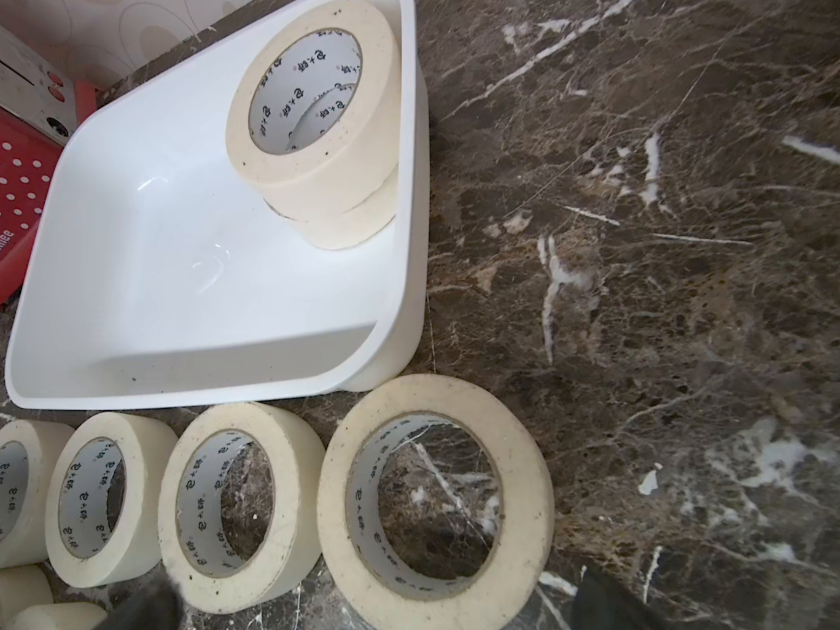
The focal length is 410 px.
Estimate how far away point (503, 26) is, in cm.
28.4
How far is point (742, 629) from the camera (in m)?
0.166
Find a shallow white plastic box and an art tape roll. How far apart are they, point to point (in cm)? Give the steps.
Shallow white plastic box: pixel (182, 304), depth: about 36.1 cm
Art tape roll: pixel (436, 614), depth: about 18.2 cm
Difference in the image plane: about 24.8 cm
Depth difference = 36.1 - 18.2 = 17.9 cm
Total distance = sqrt(difference in the image plane^2 + depth difference^2) = sqrt(24.8^2 + 17.9^2) = 30.6 cm
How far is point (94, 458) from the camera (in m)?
0.336
